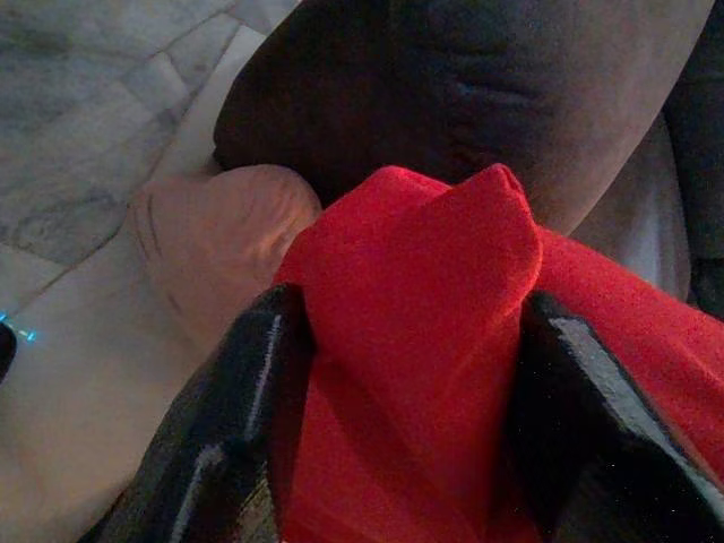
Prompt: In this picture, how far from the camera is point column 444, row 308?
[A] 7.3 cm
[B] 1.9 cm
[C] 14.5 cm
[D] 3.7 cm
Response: A

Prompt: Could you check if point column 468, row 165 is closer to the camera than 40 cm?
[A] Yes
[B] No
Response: A

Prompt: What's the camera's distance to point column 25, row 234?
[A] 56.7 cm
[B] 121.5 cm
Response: A

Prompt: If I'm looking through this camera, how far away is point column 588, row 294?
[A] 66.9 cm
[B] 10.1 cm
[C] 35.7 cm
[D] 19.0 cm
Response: B

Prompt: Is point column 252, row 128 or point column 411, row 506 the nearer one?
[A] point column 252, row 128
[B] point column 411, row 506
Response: B

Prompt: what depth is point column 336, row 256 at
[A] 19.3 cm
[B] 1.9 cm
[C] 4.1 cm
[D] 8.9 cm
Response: D

